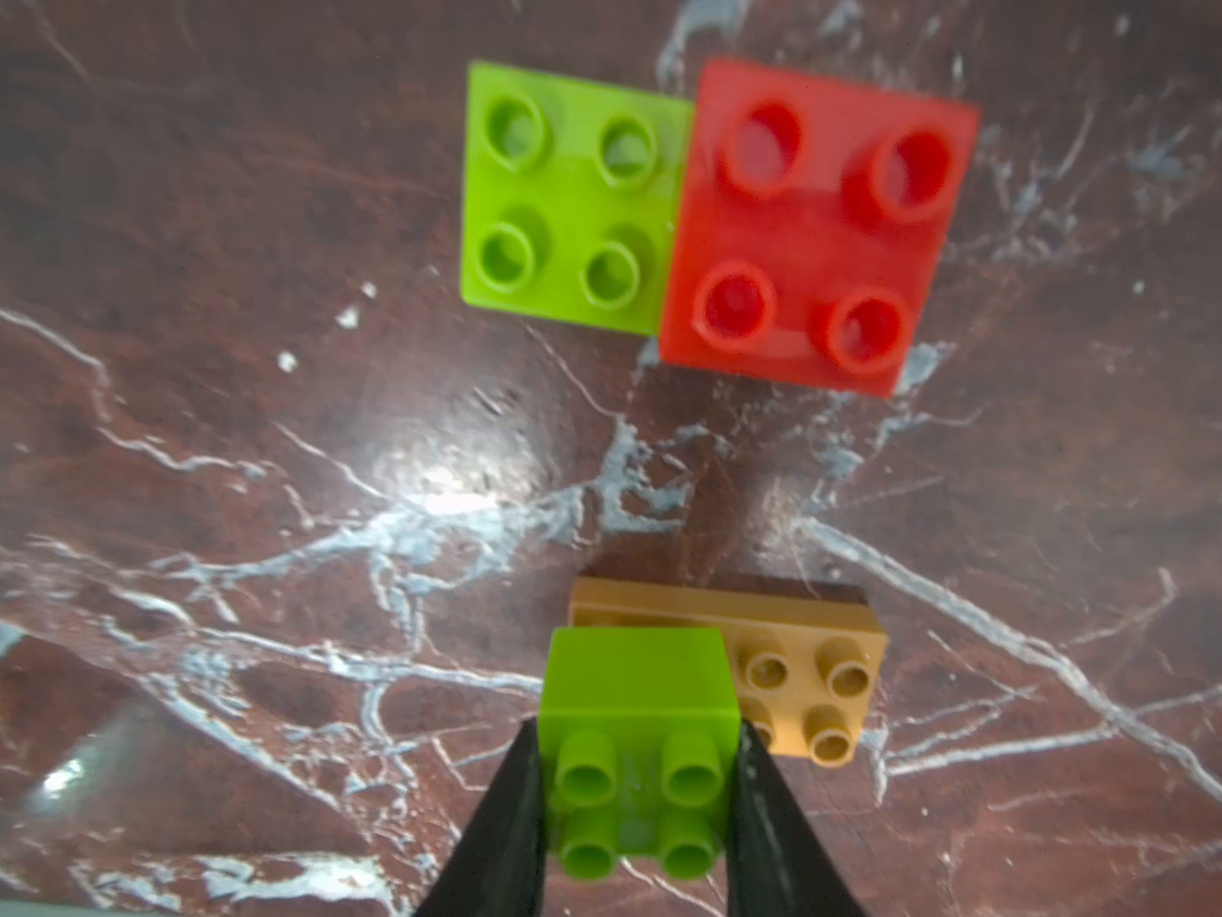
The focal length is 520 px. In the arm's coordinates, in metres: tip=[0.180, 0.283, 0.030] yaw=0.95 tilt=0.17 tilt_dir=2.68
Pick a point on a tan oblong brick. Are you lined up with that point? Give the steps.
Tan oblong brick: pixel (809, 675)
Where the gripper would land: (636, 744)
Offset right in the image ≈ 0.035 m
Offset up in the image ≈ 0.004 m
Image right, in the arm's axes = (cos(yaw), sin(yaw)) = (cos(0.95), sin(0.95)) = (0.582, 0.813)
Image up, in the arm's axes = (-sin(yaw), cos(yaw)) = (-0.813, 0.582)
Move = offset right × image right + offset up × image up = 0.035 × (0.582, 0.813) + 0.004 × (-0.813, 0.582) = (0.017, 0.031) m
Target = tip + move = (0.180, 0.283) + (0.017, 0.031) = (0.197, 0.314) m
Distance to move = √(0.017² + 0.031²) = 0.035 m
Lined up (within 0.02 m)? 0.035 ≥ 0.02, so no
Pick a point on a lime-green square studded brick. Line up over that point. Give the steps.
Lime-green square studded brick: pixel (639, 690)
Where the gripper would land: (636, 744)
Offset right in the image ≈ 0.000 m
Offset up in the image ≈ 0.015 m
Image right, in the arm's axes = (cos(yaw), sin(yaw)) = (cos(0.95), sin(0.95)) = (0.582, 0.813)
Image up, in the arm's axes = (-sin(yaw), cos(yaw)) = (-0.813, 0.582)
Move = offset right × image right + offset up × image up = 0.000 × (0.582, 0.813) + 0.015 × (-0.813, 0.582) = (-0.012, 0.009) m
Target = tip + move = (0.180, 0.283) + (-0.012, 0.009) = (0.168, 0.292) m
Distance to move = √((-0.012)² + 0.009²) = 0.015 m
Lined up already (within 0.02 m)? 0.015 < 0.02, so yes
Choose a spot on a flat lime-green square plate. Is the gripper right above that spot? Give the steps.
Flat lime-green square plate: pixel (570, 197)
Where the gripper would land: (636, 744)
Offset right in the image ≈ -0.011 m
Offset up in the image ≈ 0.086 m
Image right, in the arm's axes = (cos(yaw), sin(yaw)) = (cos(0.95), sin(0.95)) = (0.582, 0.813)
Image up, in the arm's axes = (-sin(yaw), cos(yaw)) = (-0.813, 0.582)
Move = offset right × image right + offset up × image up = -0.011 × (0.582, 0.813) + 0.086 × (-0.813, 0.582) = (-0.076, 0.041) m
Target = tip + move = (0.180, 0.283) + (-0.076, 0.041) = (0.104, 0.324) m
Distance to move = √((-0.076)² + 0.041²) = 0.086 m
Lined up (within 0.02 m)? 0.086 ≥ 0.02, so no
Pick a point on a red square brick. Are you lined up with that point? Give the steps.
Red square brick: pixel (818, 223)
Where the gripper would land: (636, 744)
Offset right in the image ≈ 0.020 m
Offset up in the image ≈ 0.082 m
Image right, in the arm's axes = (cos(yaw), sin(yaw)) = (cos(0.95), sin(0.95)) = (0.582, 0.813)
Image up, in the arm's axes = (-sin(yaw), cos(yaw)) = (-0.813, 0.582)
Move = offset right × image right + offset up × image up = 0.020 × (0.582, 0.813) + 0.082 × (-0.813, 0.582) = (-0.055, 0.064) m
Target = tip + move = (0.180, 0.283) + (-0.055, 0.064) = (0.125, 0.347) m
Distance to move = √((-0.055)² + 0.064²) = 0.084 m
Lined up (within 0.02 m)? 0.084 ≥ 0.02, so no
